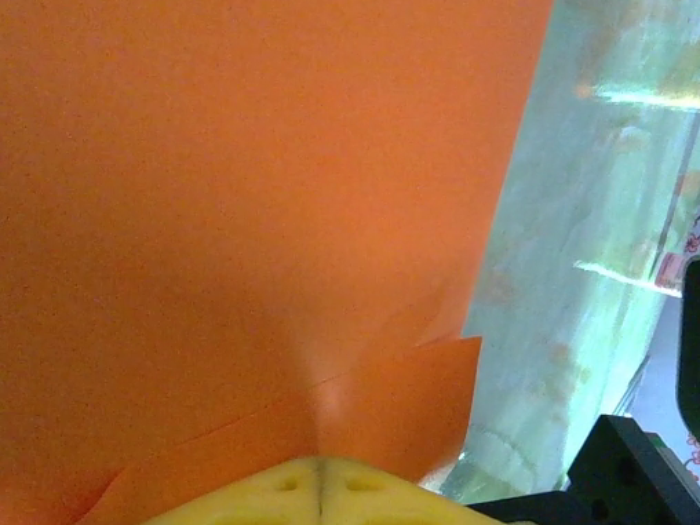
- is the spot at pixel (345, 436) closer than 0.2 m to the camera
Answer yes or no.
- yes
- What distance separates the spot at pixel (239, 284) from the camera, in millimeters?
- 66 mm
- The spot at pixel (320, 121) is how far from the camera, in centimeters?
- 6.9 cm
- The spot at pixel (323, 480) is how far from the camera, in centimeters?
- 7.9 cm
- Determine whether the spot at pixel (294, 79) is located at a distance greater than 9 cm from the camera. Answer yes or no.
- no
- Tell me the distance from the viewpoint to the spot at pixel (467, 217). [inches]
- 4.5 in
